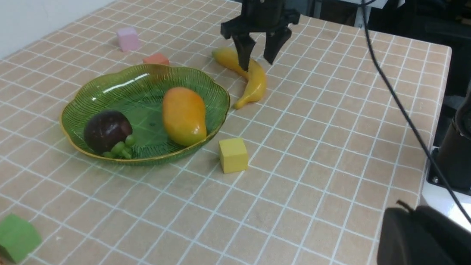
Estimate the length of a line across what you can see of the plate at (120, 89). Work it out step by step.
Real size ≈ 25.5 cm
Opposite edges: (60, 114), (226, 114)
Size in the image = 226 − 60 = 166 px
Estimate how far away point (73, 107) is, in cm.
62.0
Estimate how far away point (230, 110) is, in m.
0.69
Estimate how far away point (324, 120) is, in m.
0.67
